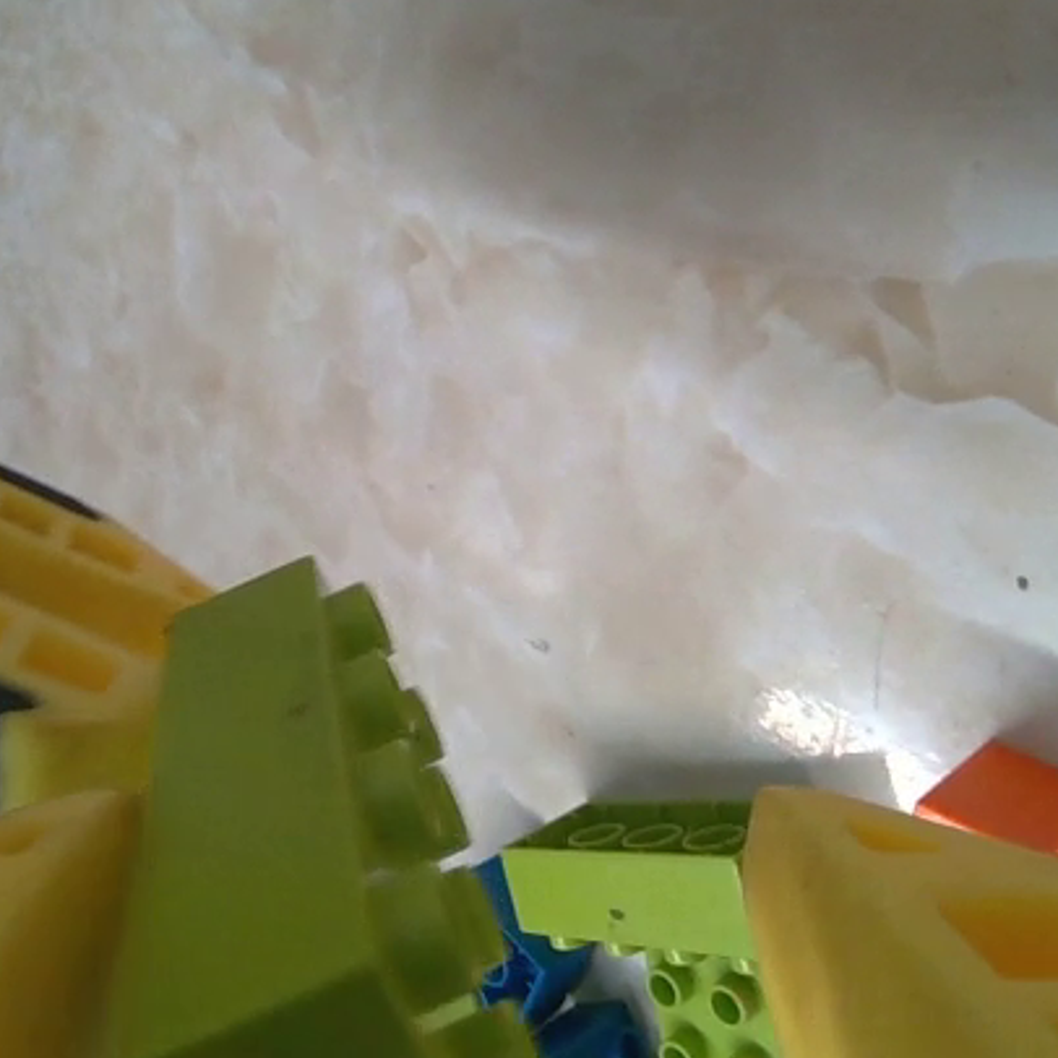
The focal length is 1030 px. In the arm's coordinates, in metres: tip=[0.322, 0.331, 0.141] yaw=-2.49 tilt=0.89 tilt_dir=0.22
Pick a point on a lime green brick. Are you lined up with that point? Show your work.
Lime green brick: pixel (634, 876)
Where the gripper would land if it went straight down: (988, 594)
Gap right in the picture ≈ -0.052 m
Gap up in the picture ≈ -0.063 m
Picture right, in the arm's axes = (cos(yaw), sin(yaw)) = (cos(-2.49), sin(-2.49)) = (-0.795, -0.606)
Picture up, in the arm's axes = (-sin(yaw), cos(yaw)) = (0.606, -0.795)
Move = gap right × picture right + gap up × picture up = -0.052 × (-0.795, -0.606) + (-0.063) × (0.606, -0.795) = (0.003, 0.082) m
New position = tip + move = (0.322, 0.331) + (0.003, 0.082) = (0.325, 0.413) m
Length of the move = √(0.003² + 0.082²) = 0.082 m
Lined up (within 0.02 m)? 0.082 ≥ 0.02, so no
